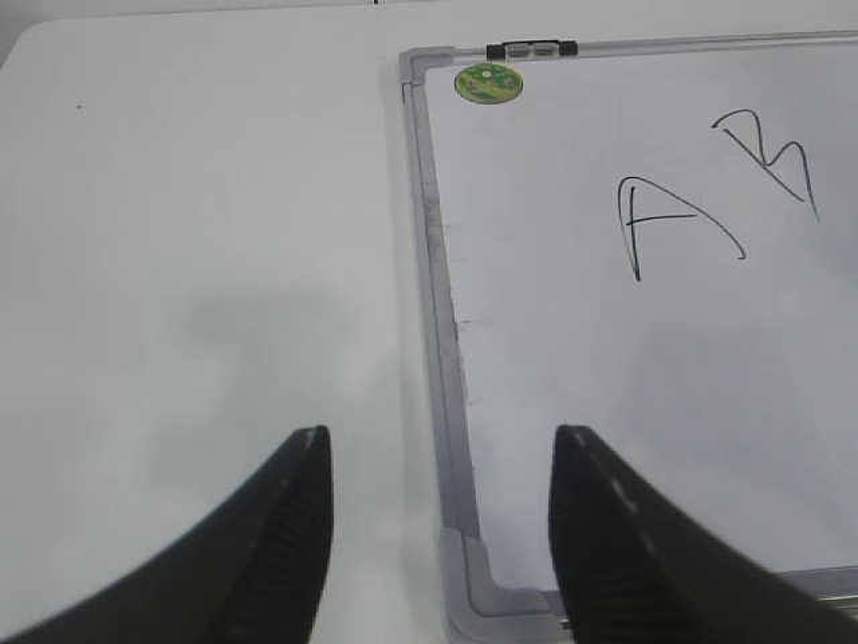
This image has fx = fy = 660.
Along where the gripper points, the separation between its tips and the broken curved stroke at pixel (x=630, y=240) is 0.314 m.
The TCP must translate sideways to align with the broken curved stroke at pixel (x=630, y=240), by 0.125 m to the right.
